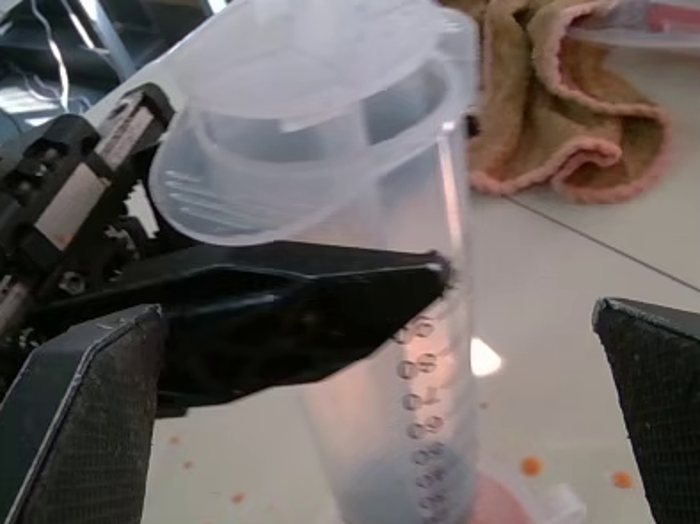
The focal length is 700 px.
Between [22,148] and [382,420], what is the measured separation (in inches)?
3.56

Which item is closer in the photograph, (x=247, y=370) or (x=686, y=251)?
(x=247, y=370)

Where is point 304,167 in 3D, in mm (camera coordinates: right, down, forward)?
(-6, -13, 100)

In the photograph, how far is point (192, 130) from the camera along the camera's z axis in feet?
0.344

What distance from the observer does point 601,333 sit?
10.7cm

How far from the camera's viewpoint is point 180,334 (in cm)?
11.1

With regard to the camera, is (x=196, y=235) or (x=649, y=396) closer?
(x=649, y=396)

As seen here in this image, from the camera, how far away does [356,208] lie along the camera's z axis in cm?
10.6

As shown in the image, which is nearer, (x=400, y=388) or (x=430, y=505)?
(x=400, y=388)

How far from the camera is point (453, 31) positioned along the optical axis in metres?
0.101

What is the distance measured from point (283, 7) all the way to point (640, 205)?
332 millimetres

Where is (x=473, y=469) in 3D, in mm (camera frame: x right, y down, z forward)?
(30, 50, 168)

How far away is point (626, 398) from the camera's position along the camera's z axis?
0.098 metres

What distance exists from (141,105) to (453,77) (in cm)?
8.6

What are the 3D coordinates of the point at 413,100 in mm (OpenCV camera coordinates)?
(9, -22, 98)

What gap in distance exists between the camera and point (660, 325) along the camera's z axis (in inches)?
3.45

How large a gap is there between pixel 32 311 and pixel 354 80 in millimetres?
74

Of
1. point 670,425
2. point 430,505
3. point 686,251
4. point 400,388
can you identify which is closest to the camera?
point 670,425

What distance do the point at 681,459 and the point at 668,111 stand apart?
0.388 metres

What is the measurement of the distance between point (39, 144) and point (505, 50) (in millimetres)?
395

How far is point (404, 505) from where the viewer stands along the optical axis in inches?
6.29

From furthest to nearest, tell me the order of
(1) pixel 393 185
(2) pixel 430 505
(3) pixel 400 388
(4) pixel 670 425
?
1. (2) pixel 430 505
2. (3) pixel 400 388
3. (1) pixel 393 185
4. (4) pixel 670 425

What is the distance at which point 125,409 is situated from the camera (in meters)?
0.081
